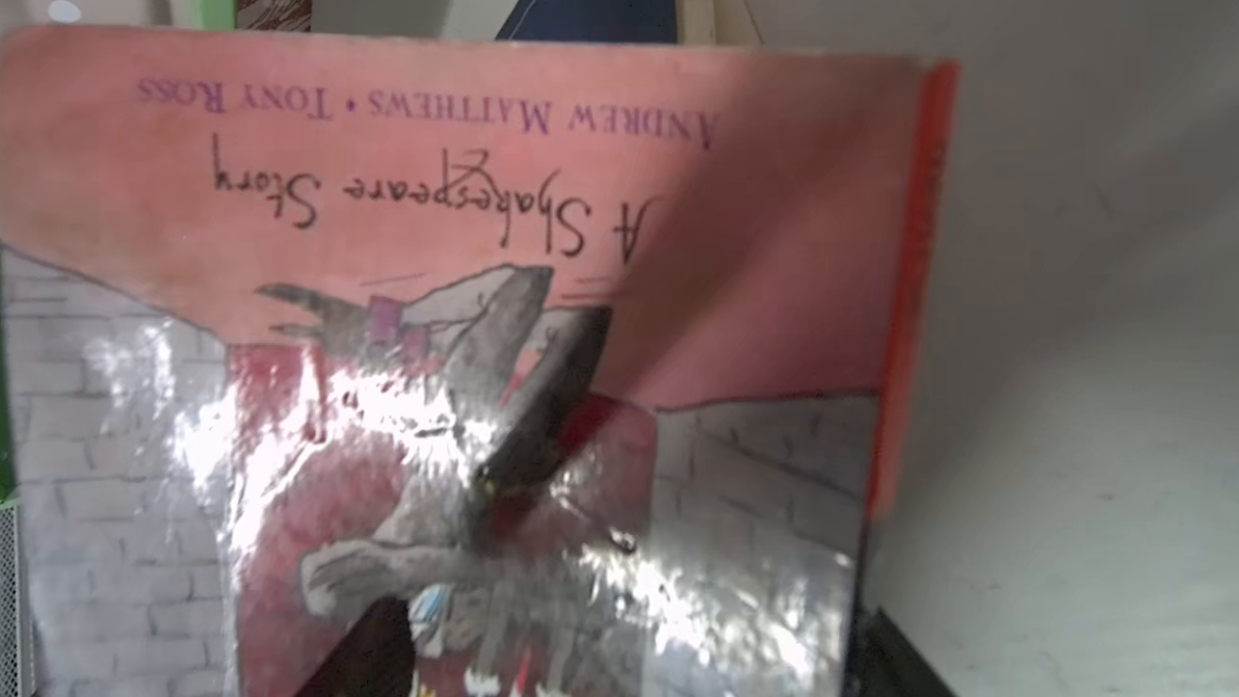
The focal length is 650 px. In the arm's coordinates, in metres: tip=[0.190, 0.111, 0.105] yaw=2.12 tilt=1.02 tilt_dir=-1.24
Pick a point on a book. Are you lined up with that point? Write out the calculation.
Book: at (337, 247)
Spot straight below the gripper: (622, 628)
Gap right in the picture ≈ -0.027 m
Gap up in the picture ≈ 0.052 m
Picture right, in the arm's axes = (cos(yaw), sin(yaw)) = (cos(2.12), sin(2.12)) = (-0.522, 0.853)
Picture up, in the arm's axes = (-sin(yaw), cos(yaw)) = (-0.853, -0.522)
Move = gap right × picture right + gap up × picture up = -0.027 × (-0.522, 0.853) + 0.052 × (-0.853, -0.522) = (-0.030, -0.050) m
Goal = tip + move = (0.190, 0.111) + (-0.030, -0.050) = (0.160, 0.061) m
Length of the move = √((-0.030)² + (-0.050)²) = 0.058 m
Lined up (within 0.02 m)? 0.058 ≥ 0.02, so no
